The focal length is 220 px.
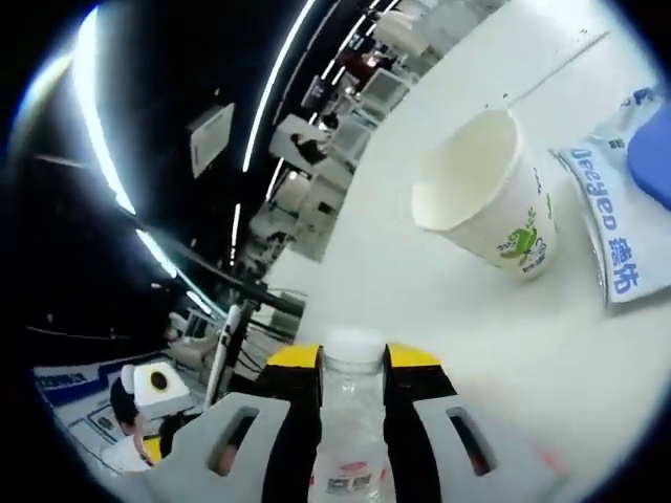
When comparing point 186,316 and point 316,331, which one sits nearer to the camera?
point 316,331

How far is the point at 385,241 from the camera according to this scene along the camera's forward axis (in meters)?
0.31

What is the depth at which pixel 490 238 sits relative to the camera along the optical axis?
8.0 centimetres

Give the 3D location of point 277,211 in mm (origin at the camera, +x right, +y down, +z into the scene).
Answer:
(-1683, -809, 5095)

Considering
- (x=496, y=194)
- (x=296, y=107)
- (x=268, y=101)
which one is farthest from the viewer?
(x=296, y=107)

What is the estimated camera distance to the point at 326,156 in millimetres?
3062

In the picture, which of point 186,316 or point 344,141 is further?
point 186,316

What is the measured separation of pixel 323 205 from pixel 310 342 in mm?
4438

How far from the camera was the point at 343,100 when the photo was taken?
2.75 metres

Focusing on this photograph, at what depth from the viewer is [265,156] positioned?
5045mm

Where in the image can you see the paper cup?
[484,189]

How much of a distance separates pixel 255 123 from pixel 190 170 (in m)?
1.87

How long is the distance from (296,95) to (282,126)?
2.833ft

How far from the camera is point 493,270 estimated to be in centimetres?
13.4

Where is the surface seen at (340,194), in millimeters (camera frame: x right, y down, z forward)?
(-136, -945, 4077)

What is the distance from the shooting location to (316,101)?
9.288ft

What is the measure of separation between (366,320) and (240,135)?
15.482 feet

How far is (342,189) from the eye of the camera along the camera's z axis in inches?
154.24
